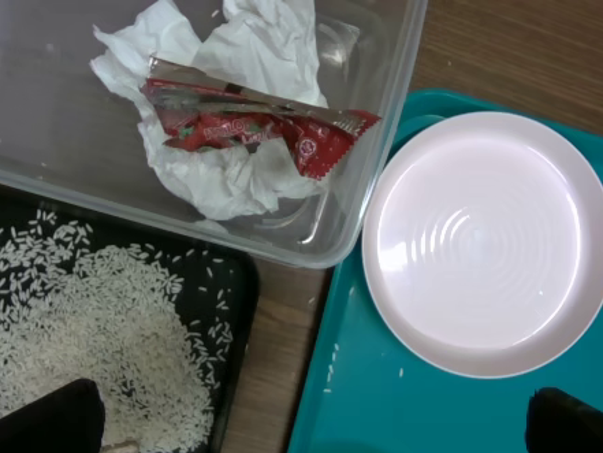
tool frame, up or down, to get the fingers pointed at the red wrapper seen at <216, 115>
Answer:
It's up in the gripper's frame.
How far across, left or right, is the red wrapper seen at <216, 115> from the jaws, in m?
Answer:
0.06 metres left, approximately.
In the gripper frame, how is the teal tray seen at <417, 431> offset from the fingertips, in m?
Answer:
Go 0.07 metres right, 0.19 metres down and 0.16 metres forward.
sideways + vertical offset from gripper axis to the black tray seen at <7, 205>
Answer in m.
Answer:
Go 0.21 metres left and 0.03 metres down.
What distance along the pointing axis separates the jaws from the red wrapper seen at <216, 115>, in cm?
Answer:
19 centimetres forward.
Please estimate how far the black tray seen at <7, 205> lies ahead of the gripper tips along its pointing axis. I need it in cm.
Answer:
21 centimetres forward.
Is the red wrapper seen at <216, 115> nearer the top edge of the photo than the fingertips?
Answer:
Yes.
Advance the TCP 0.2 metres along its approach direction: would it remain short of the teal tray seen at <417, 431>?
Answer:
No
